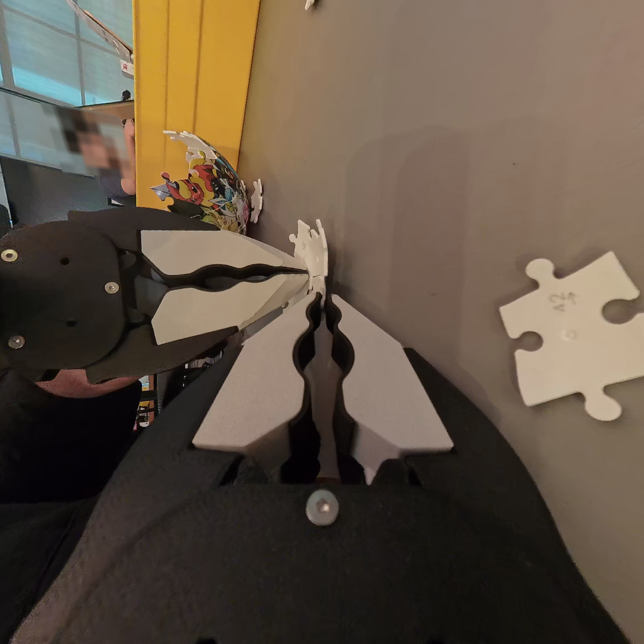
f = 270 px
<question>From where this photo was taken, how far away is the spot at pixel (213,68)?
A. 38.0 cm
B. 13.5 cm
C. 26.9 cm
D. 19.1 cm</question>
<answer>C</answer>
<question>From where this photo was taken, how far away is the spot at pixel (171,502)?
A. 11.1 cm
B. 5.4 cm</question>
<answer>B</answer>
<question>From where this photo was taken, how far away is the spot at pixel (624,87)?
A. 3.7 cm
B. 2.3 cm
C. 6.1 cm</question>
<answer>C</answer>
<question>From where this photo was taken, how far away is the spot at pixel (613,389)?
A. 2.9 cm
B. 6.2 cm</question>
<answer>B</answer>
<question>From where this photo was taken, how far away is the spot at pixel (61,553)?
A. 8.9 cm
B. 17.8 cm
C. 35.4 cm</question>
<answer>B</answer>
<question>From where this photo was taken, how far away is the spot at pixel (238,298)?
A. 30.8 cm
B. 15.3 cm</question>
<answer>B</answer>
